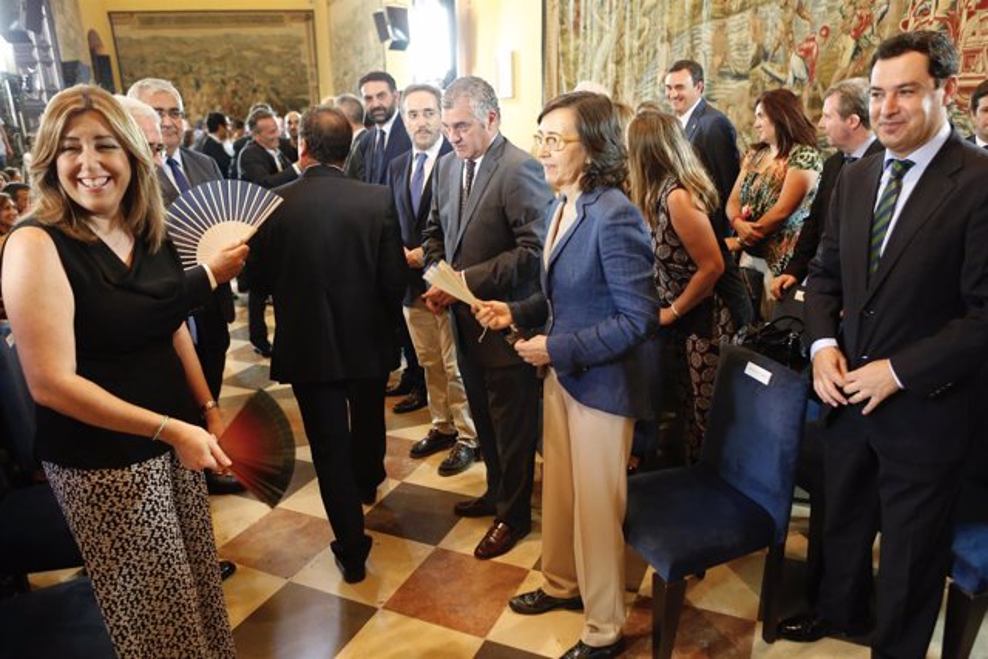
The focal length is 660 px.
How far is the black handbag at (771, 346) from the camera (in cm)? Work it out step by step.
Endpoints: (744, 335), (808, 364)
Real size ≈ 24.3 cm
Size in the image = √((808 - 744)² + (364 - 335)²) = 70 px
Depth = focal length × real size / size in the image = 660 × 24.3 / 70 = 229.1 cm
